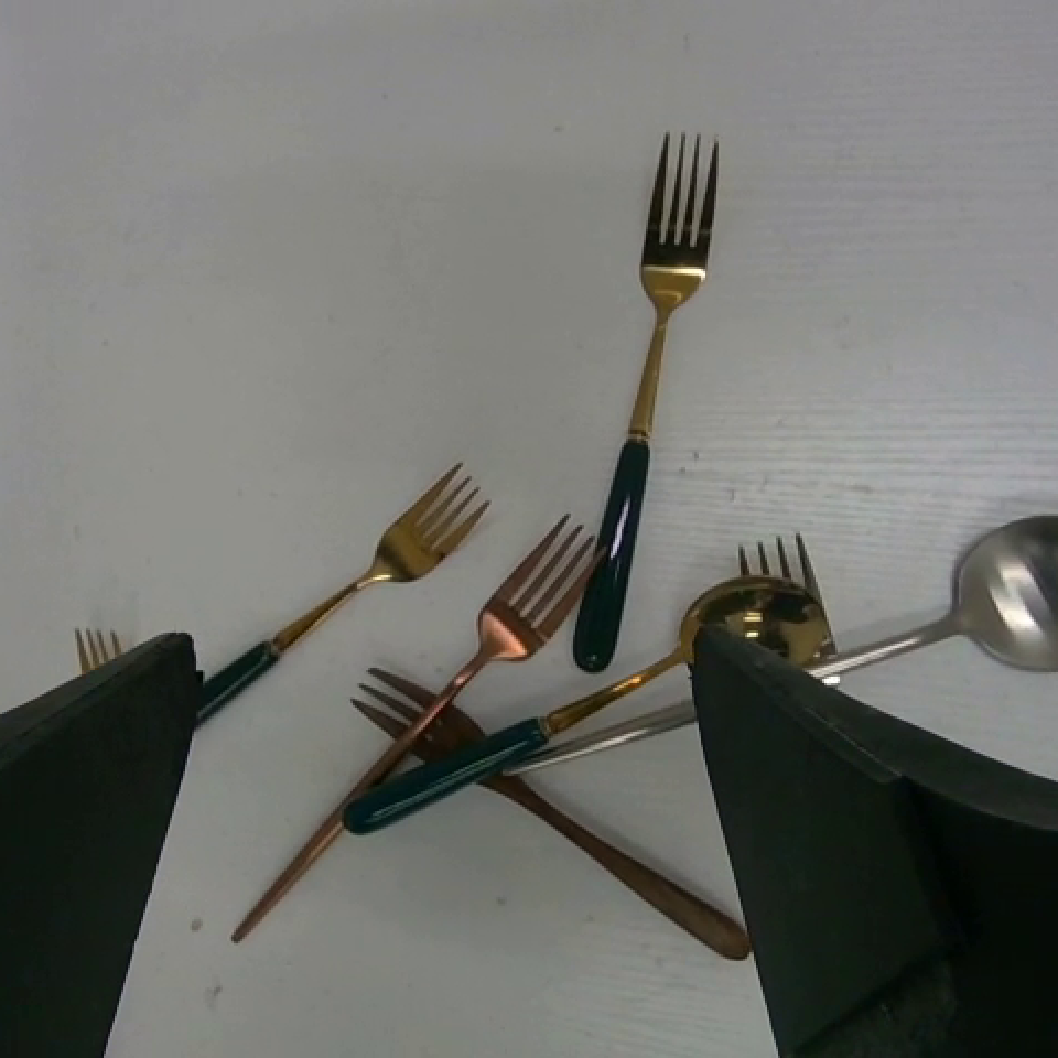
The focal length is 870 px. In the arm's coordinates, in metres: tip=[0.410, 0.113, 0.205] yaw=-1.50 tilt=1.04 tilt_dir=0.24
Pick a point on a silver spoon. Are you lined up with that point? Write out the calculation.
Silver spoon: at (1048, 591)
Spot straight below the gripper: (587, 652)
Error right in the image ≈ 0.144 m
Error up in the image ≈ 0.017 m
Image right, in the arm's axes = (cos(yaw), sin(yaw)) = (cos(-1.50), sin(-1.50)) = (0.071, -0.997)
Image up, in the arm's axes = (-sin(yaw), cos(yaw)) = (0.997, 0.071)
Move = error right × image right + error up × image up = 0.144 × (0.071, -0.997) + 0.017 × (0.997, 0.071) = (0.027, -0.142) m
Target = tip + move = (0.410, 0.113) + (0.027, -0.142) = (0.437, -0.029) m
Length of the move = √(0.027² + (-0.142)²) = 0.145 m
Lined up (within 0.02 m)? 0.145 ≥ 0.02, so no
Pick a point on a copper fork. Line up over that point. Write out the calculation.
Copper fork: at (516, 627)
Spot straight below the gripper: (587, 652)
Error right in the image ≈ -0.026 m
Error up in the image ≈ 0.010 m
Image right, in the arm's axes = (cos(yaw), sin(yaw)) = (cos(-1.50), sin(-1.50)) = (0.071, -0.997)
Image up, in the arm's axes = (-sin(yaw), cos(yaw)) = (0.997, 0.071)
Move = error right × image right + error up × image up = -0.026 × (0.071, -0.997) + 0.010 × (0.997, 0.071) = (0.008, 0.027) m
Target = tip + move = (0.410, 0.113) + (0.008, 0.027) = (0.418, 0.140) m
Length of the move = √(0.008² + 0.027²) = 0.028 m
Lined up to begin with (within 0.02 m)? 0.028 ≥ 0.02, so no
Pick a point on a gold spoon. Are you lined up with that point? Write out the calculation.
Gold spoon: at (613, 702)
Spot straight below the gripper: (587, 652)
Error right in the image ≈ 0.009 m
Error up in the image ≈ -0.018 m
Image right, in the arm's axes = (cos(yaw), sin(yaw)) = (cos(-1.50), sin(-1.50)) = (0.071, -0.997)
Image up, in the arm's axes = (-sin(yaw), cos(yaw)) = (0.997, 0.071)
Move = error right × image right + error up × image up = 0.009 × (0.071, -0.997) + (-0.018) × (0.997, 0.071) = (-0.017, -0.010) m
Target = tip + move = (0.410, 0.113) + (-0.017, -0.010) = (0.393, 0.103) m
Length of the move = √((-0.017)² + (-0.010)²) = 0.01972 m
Lined up (within 0.02 m)? 0.01972 < 0.02, so yes
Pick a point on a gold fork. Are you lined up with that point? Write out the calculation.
Gold fork: at (646, 375)
Spot straight below the gripper: (587, 652)
Error right in the image ≈ 0.024 m
Error up in the image ≈ 0.100 m
Image right, in the arm's axes = (cos(yaw), sin(yaw)) = (cos(-1.50), sin(-1.50)) = (0.071, -0.997)
Image up, in the arm's axes = (-sin(yaw), cos(yaw)) = (0.997, 0.071)
Move = error right × image right + error up × image up = 0.024 × (0.071, -0.997) + 0.100 × (0.997, 0.071) = (0.101, -0.017) m
Target = tip + move = (0.410, 0.113) + (0.101, -0.017) = (0.511, 0.096) m
Length of the move = √(0.101² + (-0.017)²) = 0.102 m
Lined up (within 0.02 m)? 0.102 ≥ 0.02, so no
